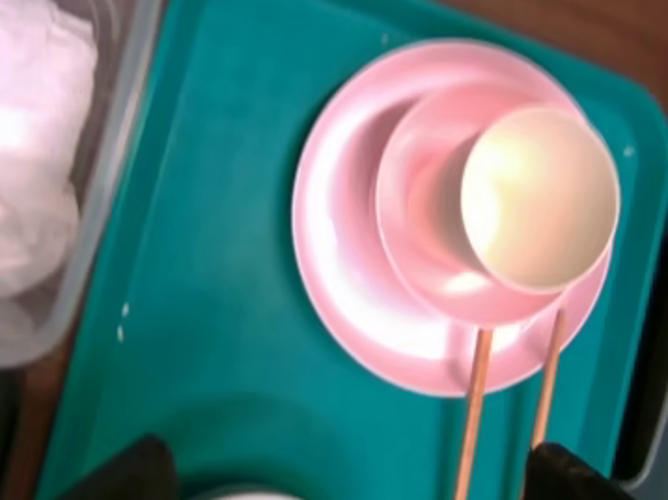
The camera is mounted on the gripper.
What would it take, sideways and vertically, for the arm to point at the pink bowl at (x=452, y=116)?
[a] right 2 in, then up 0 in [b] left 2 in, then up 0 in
a
